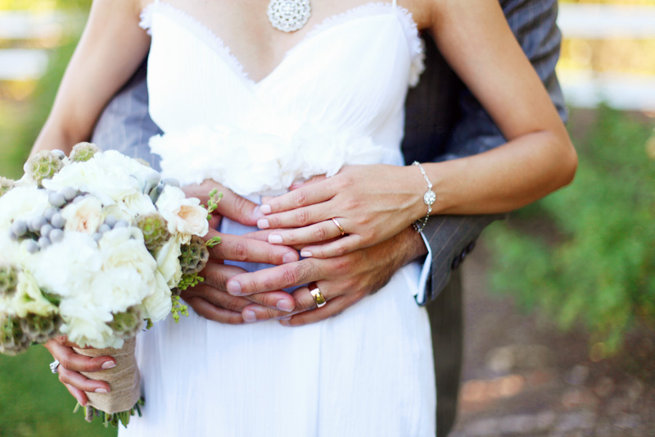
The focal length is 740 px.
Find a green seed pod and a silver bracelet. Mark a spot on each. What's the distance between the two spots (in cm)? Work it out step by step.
Green seed pod: at (43, 166), depth ≈ 72.8 cm
Silver bracelet: at (426, 200), depth ≈ 87.4 cm
Offset in the image plane ≈ 39.5 cm
Depth offset = 87.4 - 72.8 = 14.6 cm
Total distance = sqrt(offset in the image plane^2 + depth offset^2) = sqrt(39.5^2 + 14.6^2) = 42.1 cm
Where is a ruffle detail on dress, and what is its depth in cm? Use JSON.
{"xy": [259, 156], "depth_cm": 82.2}
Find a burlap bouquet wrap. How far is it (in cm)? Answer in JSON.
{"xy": [115, 379], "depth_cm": 80.6}
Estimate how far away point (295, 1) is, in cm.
88.3
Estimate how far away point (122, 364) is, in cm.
80.7
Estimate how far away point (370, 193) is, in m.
0.84
